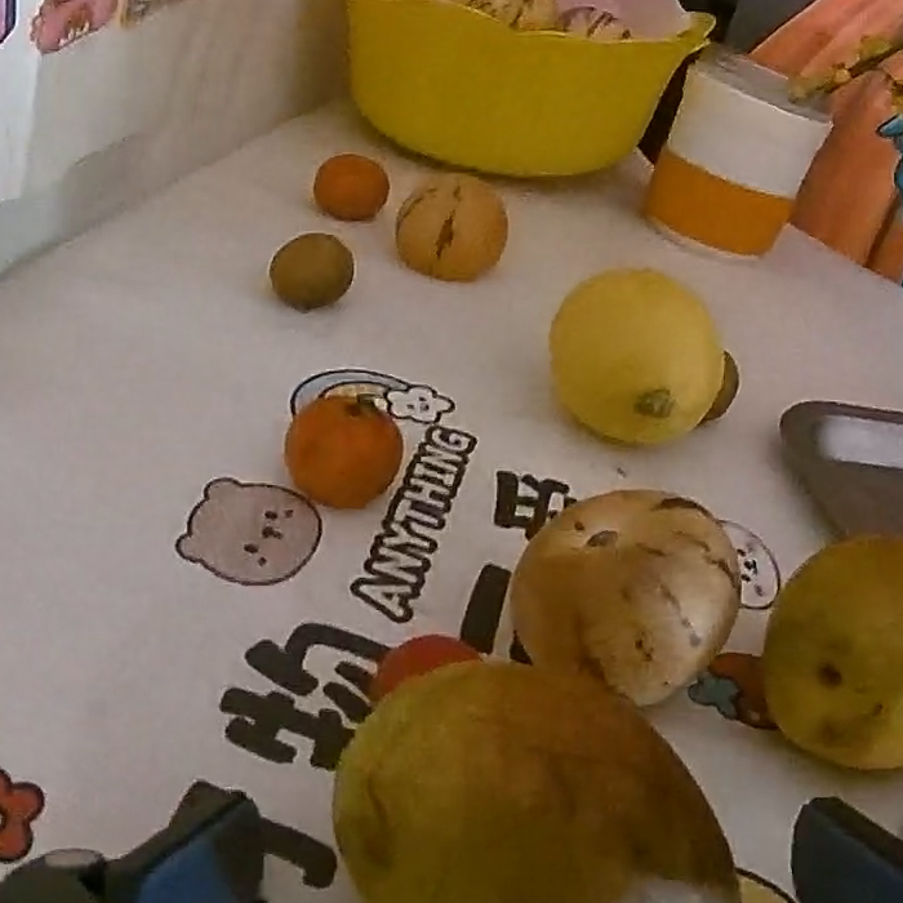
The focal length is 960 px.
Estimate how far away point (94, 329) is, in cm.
26.7
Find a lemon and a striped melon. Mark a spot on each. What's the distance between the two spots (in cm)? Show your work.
Lemon: pixel (635, 355), depth ≈ 27.3 cm
Striped melon: pixel (631, 592), depth ≈ 18.5 cm
Offset in the image plane ≈ 6.9 cm
Depth offset = 27.3 - 18.5 = 8.8 cm
Total distance = sqrt(offset in the image plane^2 + depth offset^2) = sqrt(6.9^2 + 8.8^2) = 11.2 cm
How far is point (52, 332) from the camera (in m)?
0.26
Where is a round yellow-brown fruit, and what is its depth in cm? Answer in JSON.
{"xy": [875, 649], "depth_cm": 19.4}
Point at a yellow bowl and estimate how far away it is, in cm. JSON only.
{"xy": [506, 70], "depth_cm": 40.1}
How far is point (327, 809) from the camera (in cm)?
17.0
